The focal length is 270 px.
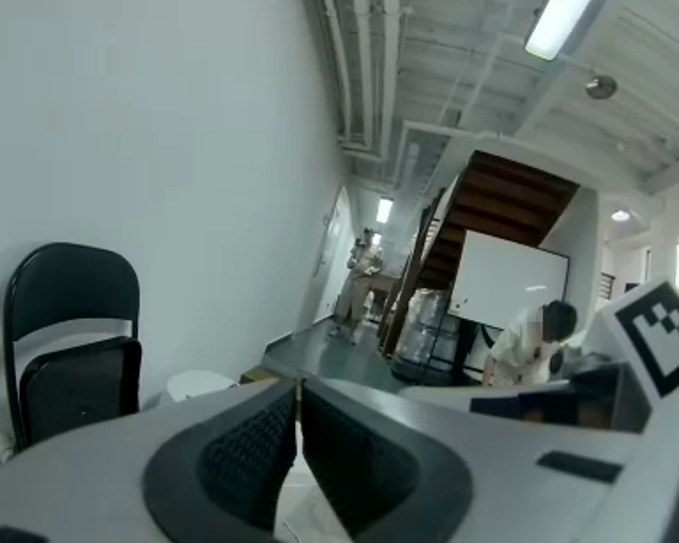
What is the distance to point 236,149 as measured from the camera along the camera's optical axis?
104.2 centimetres

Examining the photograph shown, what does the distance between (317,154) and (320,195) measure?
506 millimetres

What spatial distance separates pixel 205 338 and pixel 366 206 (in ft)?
11.729

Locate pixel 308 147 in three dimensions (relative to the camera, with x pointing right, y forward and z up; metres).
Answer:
(-0.221, 1.909, 0.953)

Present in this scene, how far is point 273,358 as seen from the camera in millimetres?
2304

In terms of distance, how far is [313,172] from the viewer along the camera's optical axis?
218.7 cm

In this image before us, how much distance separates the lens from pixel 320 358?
2844 mm

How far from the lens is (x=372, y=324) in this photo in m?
4.877

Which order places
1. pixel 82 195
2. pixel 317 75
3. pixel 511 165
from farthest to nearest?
pixel 511 165 → pixel 317 75 → pixel 82 195

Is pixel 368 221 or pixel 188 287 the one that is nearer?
pixel 188 287

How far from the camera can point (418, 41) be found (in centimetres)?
156.8

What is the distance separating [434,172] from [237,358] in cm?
289.2

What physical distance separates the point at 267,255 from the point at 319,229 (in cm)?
127.9

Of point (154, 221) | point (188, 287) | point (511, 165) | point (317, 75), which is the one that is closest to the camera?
point (154, 221)

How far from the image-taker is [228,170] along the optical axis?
1.045m

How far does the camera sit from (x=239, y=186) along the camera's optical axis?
3.828 feet

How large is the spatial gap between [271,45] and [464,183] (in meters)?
2.472

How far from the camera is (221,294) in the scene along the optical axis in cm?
130.9

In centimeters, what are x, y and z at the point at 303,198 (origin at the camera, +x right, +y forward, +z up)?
(-29.4, 214.6, 60.3)

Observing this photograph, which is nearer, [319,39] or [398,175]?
[319,39]

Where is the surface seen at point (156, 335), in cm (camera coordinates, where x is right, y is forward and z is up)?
(-69.9, 88.3, -26.4)

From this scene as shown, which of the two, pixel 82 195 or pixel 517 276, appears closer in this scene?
pixel 82 195

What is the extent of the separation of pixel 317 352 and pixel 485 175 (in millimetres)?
2709
